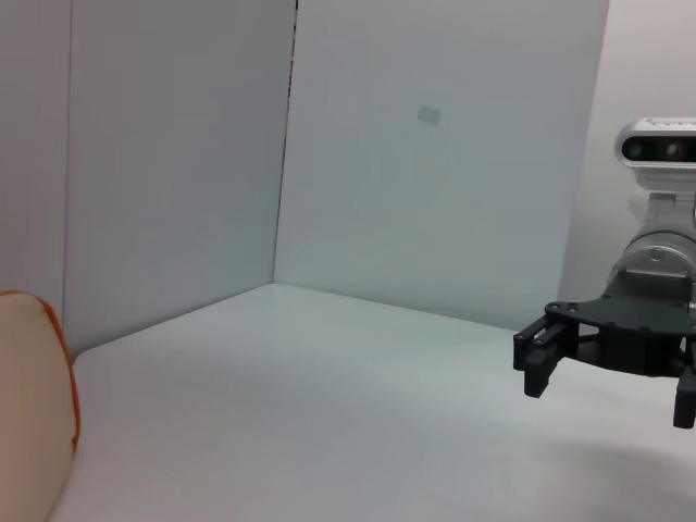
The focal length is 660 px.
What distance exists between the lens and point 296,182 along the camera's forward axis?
3.124ft

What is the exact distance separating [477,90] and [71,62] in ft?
1.657

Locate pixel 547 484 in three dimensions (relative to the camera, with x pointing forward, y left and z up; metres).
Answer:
(0.467, -0.144, -0.154)

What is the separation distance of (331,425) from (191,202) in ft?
1.155

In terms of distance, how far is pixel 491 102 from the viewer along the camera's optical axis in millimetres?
859

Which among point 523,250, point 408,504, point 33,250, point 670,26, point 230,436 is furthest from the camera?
point 670,26

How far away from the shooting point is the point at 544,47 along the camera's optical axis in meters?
0.833

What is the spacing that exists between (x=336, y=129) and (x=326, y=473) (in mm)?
580

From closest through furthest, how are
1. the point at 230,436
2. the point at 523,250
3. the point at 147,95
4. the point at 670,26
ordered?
the point at 230,436 < the point at 147,95 < the point at 523,250 < the point at 670,26

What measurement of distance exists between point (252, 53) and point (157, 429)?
0.517 meters

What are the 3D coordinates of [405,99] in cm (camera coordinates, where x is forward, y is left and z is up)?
(89.2, -8.6, 22.1)

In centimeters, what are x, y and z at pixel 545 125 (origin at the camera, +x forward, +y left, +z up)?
(84.4, -25.9, 17.6)

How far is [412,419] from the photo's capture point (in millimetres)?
550

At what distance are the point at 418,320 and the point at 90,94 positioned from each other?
47.4 cm

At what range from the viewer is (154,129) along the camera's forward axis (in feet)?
2.235

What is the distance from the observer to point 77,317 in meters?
0.623

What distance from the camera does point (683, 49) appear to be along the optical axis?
1573 mm

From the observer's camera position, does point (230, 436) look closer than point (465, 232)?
Yes

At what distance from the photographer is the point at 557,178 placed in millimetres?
849

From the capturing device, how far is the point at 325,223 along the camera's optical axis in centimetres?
94.7

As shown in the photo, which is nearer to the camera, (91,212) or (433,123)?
(91,212)
